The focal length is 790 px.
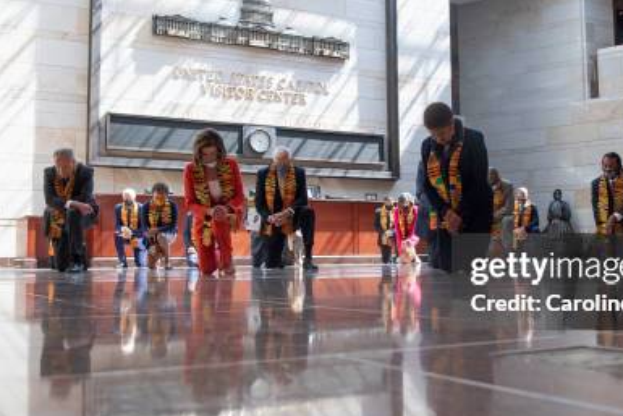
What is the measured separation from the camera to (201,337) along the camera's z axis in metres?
2.35

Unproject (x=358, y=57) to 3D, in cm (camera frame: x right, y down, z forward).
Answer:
(118, -379, 1970)

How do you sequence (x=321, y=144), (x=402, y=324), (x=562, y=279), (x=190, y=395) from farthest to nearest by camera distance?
(x=321, y=144) > (x=562, y=279) > (x=402, y=324) > (x=190, y=395)

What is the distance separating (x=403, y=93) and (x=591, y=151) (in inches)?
222

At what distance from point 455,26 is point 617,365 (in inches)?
999

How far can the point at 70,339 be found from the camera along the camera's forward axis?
2405 millimetres

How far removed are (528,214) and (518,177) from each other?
9.49 metres

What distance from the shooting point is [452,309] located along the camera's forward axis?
3289 mm

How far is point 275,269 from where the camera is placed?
988 cm

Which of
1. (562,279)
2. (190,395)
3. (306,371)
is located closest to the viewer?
(190,395)

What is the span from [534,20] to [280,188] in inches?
663

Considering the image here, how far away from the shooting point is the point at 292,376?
1586 mm

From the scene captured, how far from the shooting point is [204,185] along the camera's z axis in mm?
7836

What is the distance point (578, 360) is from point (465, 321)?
40.6 inches

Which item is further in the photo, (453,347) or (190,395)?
(453,347)

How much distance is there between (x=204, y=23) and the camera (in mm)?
17613

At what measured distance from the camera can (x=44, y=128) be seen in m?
16.2

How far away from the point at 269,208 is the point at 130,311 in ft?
18.2

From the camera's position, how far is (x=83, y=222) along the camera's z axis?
9396 mm

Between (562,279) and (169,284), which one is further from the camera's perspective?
(169,284)

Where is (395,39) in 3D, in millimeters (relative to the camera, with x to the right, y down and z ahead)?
(2150, -4301, 19944)

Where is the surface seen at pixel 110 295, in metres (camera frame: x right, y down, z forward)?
(-1.19, 0.52, 4.82)

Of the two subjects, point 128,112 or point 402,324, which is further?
point 128,112
